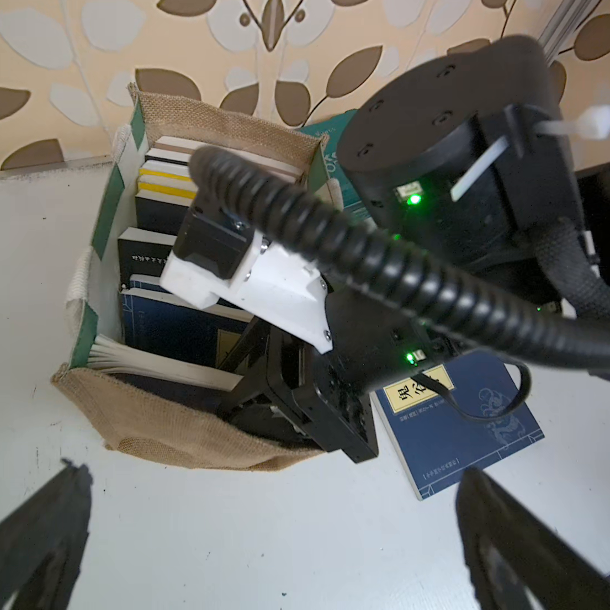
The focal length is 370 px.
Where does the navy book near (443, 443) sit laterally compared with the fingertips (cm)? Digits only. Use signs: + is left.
-20.2
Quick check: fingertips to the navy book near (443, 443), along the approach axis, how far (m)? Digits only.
0.246
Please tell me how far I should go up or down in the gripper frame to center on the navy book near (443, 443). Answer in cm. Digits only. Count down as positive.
27.4
